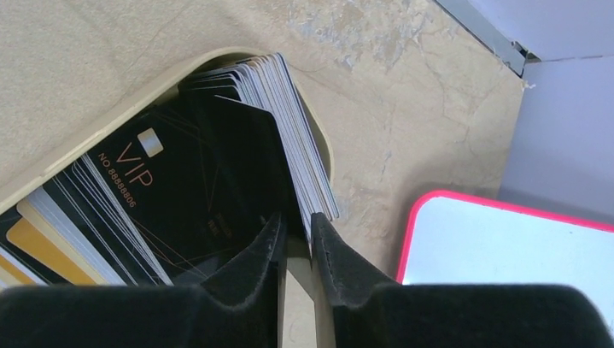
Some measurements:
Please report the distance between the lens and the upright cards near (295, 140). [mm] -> 158 millimetres
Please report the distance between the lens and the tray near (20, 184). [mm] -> 139 millimetres
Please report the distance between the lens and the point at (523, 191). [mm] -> 441 millimetres
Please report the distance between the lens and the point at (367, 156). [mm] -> 281 millimetres
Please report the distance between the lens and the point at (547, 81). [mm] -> 444 millimetres
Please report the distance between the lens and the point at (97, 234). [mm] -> 151 millimetres
